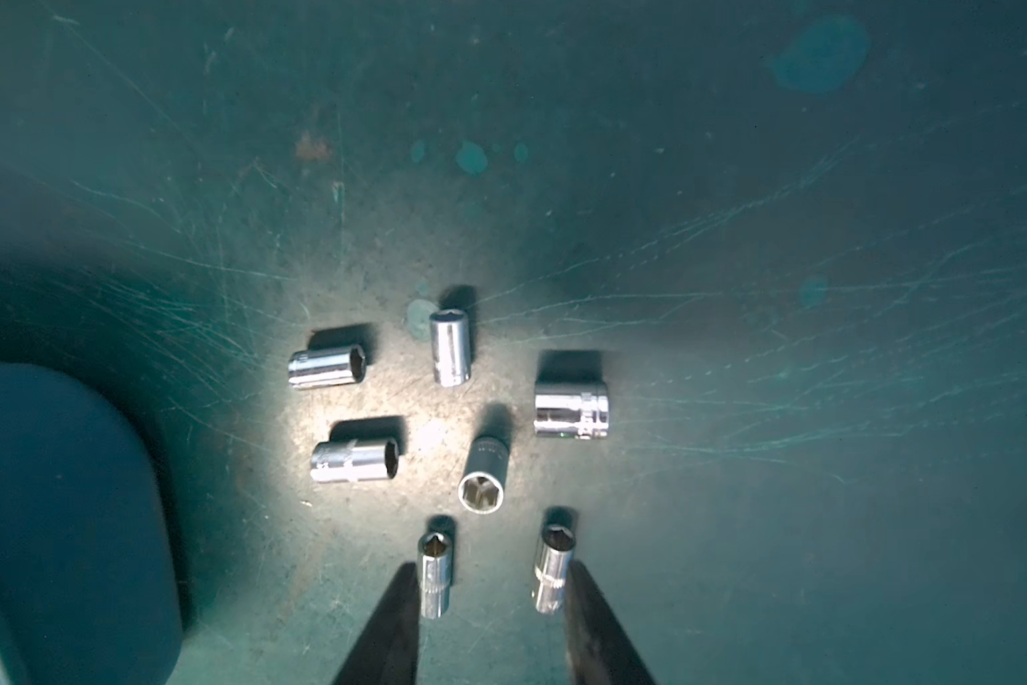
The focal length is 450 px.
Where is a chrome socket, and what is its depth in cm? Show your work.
Position in the image: (344, 461)
Edge pixels: (311, 462), (398, 459)
Apparent size = √((398 − 311)² + (462 − 459)²) = 87 px
Actual size ≈ 2.8 cm
Depth = focal length × actual size ÷ apparent size = 450 × 2.8 ÷ 87 = 14.5 cm
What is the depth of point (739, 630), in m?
0.159
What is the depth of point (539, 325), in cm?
13.4
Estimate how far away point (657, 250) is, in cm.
12.3
